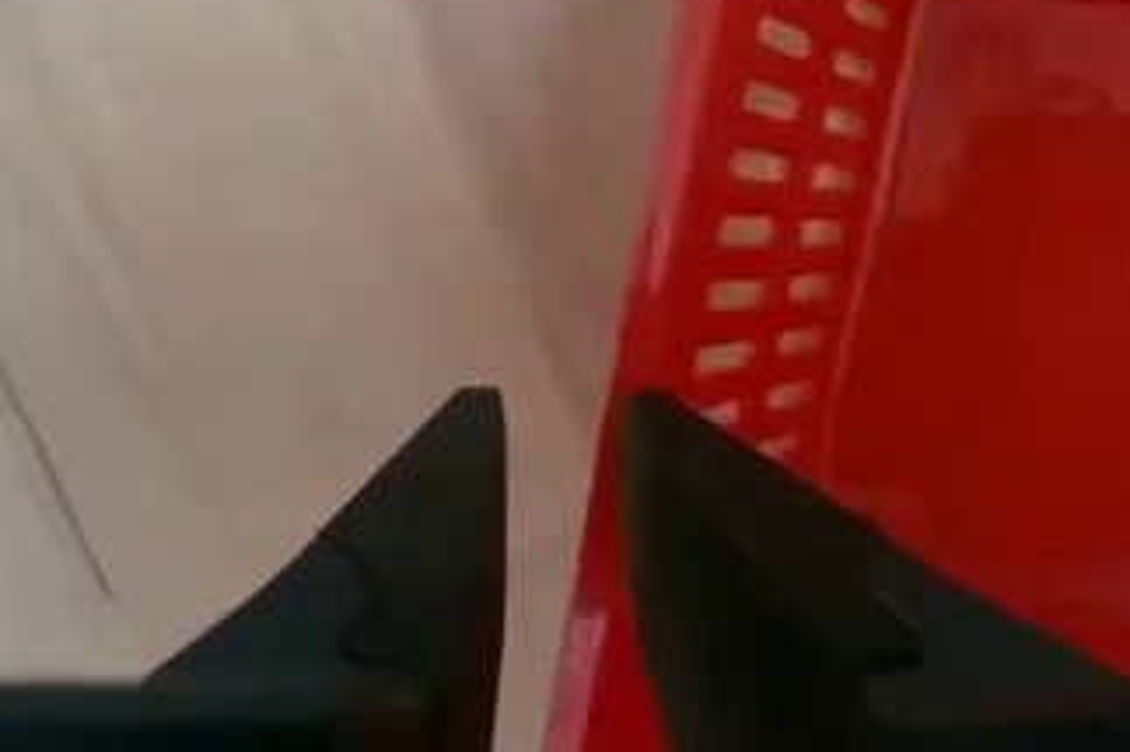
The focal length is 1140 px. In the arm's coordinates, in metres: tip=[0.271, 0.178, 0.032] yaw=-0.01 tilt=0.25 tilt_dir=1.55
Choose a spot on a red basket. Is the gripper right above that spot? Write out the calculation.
Red basket: pixel (1124, 288)
Where the gripper would land: (552, 347)
Gap right in the picture: about 0.073 m
Gap up in the picture: about 0.009 m
Picture right, in the arm's axes = (cos(yaw), sin(yaw)) = (cos(-0.01), sin(-0.01)) = (1.000, -0.010)
Picture up, in the arm's axes = (-sin(yaw), cos(yaw)) = (0.010, 1.000)
Move = gap right * picture right + gap up * picture up = 0.073 * (1.000, -0.010) + 0.009 * (0.010, 1.000) = (0.073, 0.008) m
Target = tip + move = (0.271, 0.178) + (0.073, 0.008) = (0.344, 0.186) m
Distance to move = sqrt(0.073^2 + 0.008^2) = 0.073 m
Lined up (within 0.02 m)? 0.073 >= 0.02, so no
